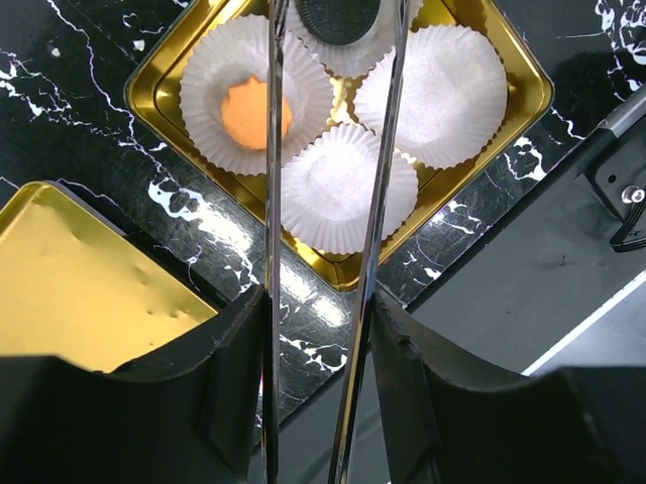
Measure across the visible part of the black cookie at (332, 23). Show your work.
Actual size ≈ 4.1 cm
Endpoints: (303, 23), (373, 23)
Size in pixels = 373 - 303 = 70 px
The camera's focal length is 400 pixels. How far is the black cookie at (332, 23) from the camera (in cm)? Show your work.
Depth = focal length · actual size / size in pixels = 400 · 4.1 / 70 = 23.4 cm
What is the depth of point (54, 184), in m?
0.25
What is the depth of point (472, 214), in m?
0.29
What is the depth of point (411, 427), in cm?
8.4
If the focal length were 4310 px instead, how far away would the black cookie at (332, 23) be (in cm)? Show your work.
Depth = focal length · actual size / size in pixels = 4310 · 4.1 / 70 = 252.4 cm
